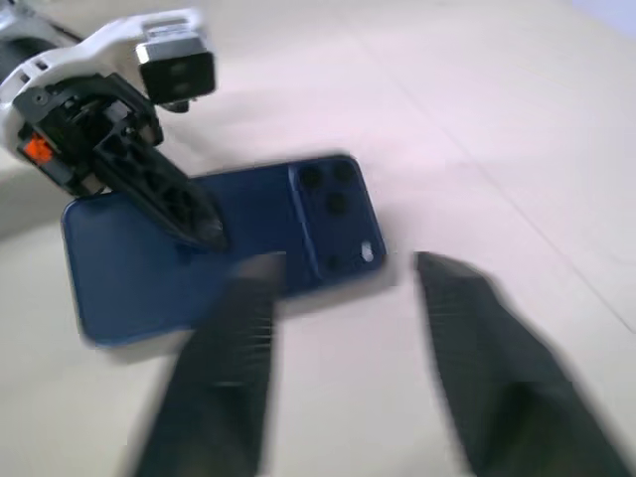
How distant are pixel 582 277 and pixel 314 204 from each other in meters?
0.166

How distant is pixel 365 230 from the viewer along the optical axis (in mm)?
227

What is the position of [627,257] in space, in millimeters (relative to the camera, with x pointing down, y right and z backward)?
(12, 196, -242)

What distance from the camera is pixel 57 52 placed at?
0.180 meters

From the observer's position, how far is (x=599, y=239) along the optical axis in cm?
25.2

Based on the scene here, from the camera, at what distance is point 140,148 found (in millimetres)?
187

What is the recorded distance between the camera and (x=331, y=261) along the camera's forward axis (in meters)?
0.216

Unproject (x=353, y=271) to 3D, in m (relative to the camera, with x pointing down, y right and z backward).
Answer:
(0.019, 0.023, -0.219)

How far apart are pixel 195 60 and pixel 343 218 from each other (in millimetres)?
111

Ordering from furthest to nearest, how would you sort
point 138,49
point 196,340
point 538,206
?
point 538,206 → point 138,49 → point 196,340

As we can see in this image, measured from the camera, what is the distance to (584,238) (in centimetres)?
25.3

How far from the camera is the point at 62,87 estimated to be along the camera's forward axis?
0.179 meters

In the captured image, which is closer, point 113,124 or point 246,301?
point 246,301

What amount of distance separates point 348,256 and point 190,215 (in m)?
0.087

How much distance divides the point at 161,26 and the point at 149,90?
33 mm

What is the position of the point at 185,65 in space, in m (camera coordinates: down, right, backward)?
(-0.082, -0.060, -0.183)

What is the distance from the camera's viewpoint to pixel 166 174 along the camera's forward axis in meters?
0.187

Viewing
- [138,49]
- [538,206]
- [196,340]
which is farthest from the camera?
[538,206]

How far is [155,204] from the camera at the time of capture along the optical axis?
18.4cm

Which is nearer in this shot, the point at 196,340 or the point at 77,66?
the point at 196,340

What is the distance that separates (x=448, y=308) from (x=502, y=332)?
14 millimetres

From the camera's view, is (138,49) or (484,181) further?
(484,181)

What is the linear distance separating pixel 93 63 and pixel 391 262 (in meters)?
0.185
